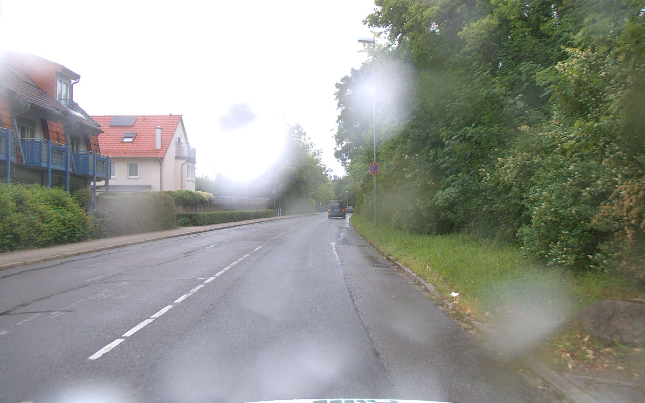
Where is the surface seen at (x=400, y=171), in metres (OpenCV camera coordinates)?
(2.63, -0.90, 19.49)

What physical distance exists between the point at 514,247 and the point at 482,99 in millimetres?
3896

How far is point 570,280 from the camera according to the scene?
26.9 ft

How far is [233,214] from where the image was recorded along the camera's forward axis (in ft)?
150

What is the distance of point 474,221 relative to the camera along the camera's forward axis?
1725 cm

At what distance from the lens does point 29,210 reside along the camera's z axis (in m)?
18.9

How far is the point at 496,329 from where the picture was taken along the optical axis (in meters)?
6.83

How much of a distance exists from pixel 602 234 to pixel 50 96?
29022mm

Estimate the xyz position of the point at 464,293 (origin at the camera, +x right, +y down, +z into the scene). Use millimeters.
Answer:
(2152, 1421, 8517)

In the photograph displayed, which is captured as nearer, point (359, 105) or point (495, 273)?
point (495, 273)

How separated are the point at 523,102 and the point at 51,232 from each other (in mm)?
16303

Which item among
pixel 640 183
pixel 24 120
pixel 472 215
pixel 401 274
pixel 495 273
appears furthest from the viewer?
pixel 24 120

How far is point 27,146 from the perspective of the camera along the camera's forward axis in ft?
79.1

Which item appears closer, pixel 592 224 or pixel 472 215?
pixel 592 224

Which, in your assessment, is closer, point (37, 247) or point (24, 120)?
point (37, 247)

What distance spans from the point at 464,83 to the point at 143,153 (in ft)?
125

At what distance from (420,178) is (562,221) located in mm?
9288

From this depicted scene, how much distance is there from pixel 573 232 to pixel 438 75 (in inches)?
429

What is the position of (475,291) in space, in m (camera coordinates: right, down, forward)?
(2.22, 1.33, 8.14)

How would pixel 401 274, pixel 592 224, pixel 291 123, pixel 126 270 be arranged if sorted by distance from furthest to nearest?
pixel 291 123, pixel 126 270, pixel 401 274, pixel 592 224

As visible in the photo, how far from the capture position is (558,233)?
924 centimetres

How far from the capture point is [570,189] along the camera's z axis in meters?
9.19

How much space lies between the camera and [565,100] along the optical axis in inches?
396
